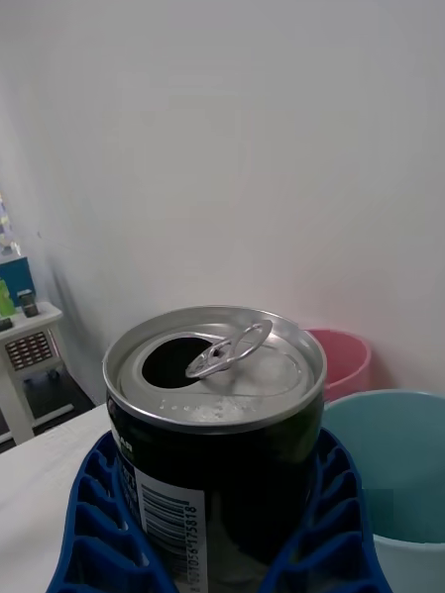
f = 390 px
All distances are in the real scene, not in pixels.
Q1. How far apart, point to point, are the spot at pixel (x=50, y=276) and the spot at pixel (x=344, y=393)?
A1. I get 1.841 m.

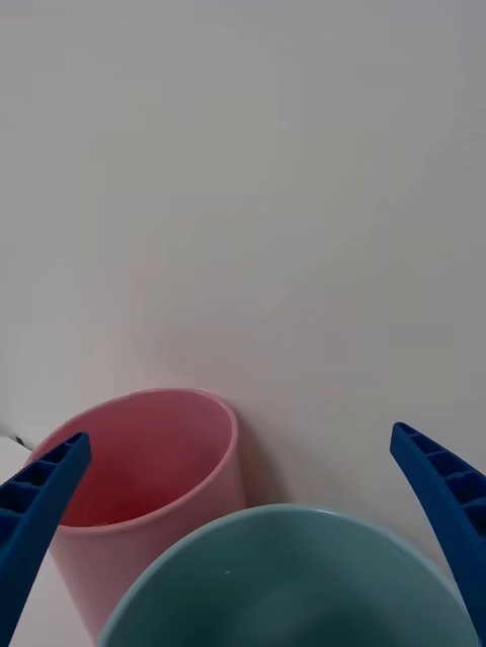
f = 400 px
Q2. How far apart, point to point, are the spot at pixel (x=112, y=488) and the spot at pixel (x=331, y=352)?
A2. I get 0.246 m.

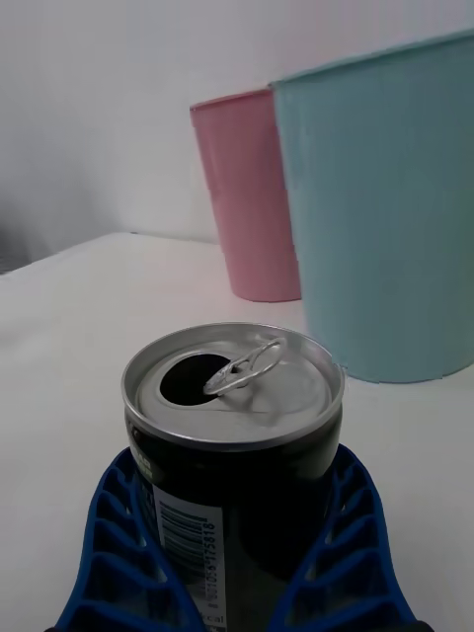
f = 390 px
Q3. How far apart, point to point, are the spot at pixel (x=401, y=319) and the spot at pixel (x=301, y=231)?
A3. I get 0.097 m.

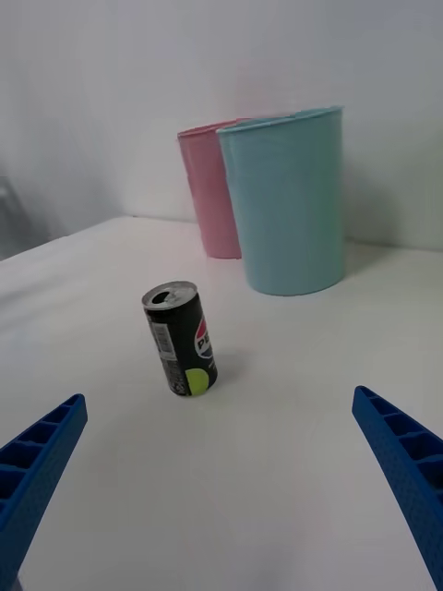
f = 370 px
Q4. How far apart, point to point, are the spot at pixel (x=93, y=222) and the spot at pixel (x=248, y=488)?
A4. I get 1.271 m.

